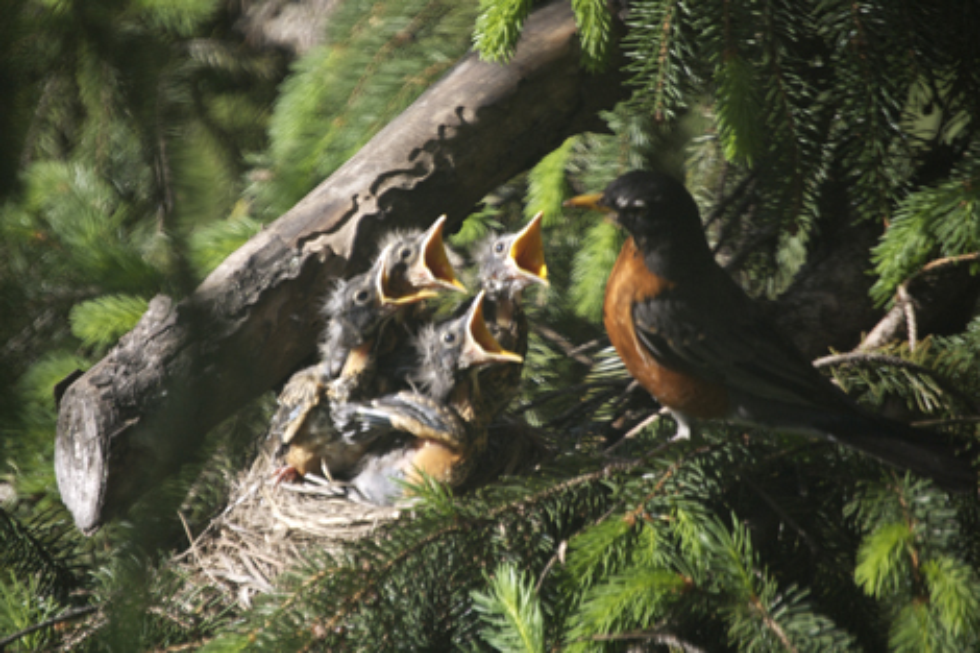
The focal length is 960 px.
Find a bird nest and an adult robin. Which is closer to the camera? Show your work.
Bird nest: pixel (309, 516), depth ≈ 48.6 cm
Adult robin: pixel (728, 339), depth ≈ 40.3 cm
Comparison: 40.3 < 48.6
Answer: adult robin
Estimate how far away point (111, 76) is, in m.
0.265
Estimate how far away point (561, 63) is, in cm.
52.0
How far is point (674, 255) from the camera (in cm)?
39.8
